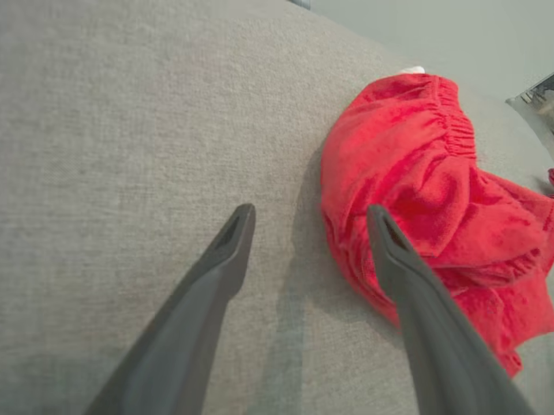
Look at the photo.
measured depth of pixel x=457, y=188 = 137 millimetres
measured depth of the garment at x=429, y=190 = 137 millimetres
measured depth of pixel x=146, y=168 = 129 millimetres
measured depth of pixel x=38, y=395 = 90 millimetres
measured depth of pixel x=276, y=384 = 117 millimetres
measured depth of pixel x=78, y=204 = 113 millimetres
